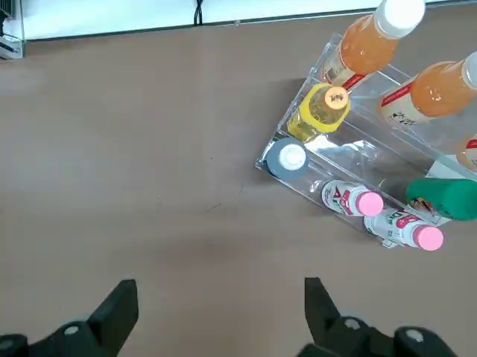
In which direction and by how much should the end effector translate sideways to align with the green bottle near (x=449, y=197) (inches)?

right 12.9in

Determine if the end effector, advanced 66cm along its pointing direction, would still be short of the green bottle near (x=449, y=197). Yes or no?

no

